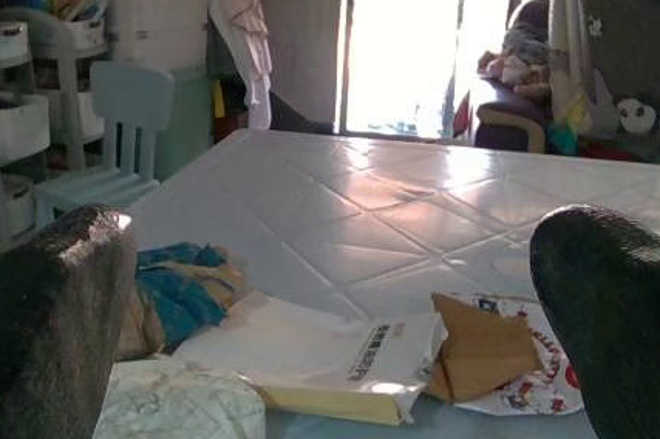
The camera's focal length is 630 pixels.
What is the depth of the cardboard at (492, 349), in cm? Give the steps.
Physical size ≈ 5.6 cm
Endpoints: (441, 347), (535, 352)
Size in the image = sqrt((535 - 441)^2 + (352 - 347)^2) = 94 px
Distance from the camera = focal length * physical size / size in the image = 630 * 5.6 / 94 = 37.5 cm
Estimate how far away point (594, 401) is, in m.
0.086
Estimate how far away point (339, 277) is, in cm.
51.0
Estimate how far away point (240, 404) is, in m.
0.302
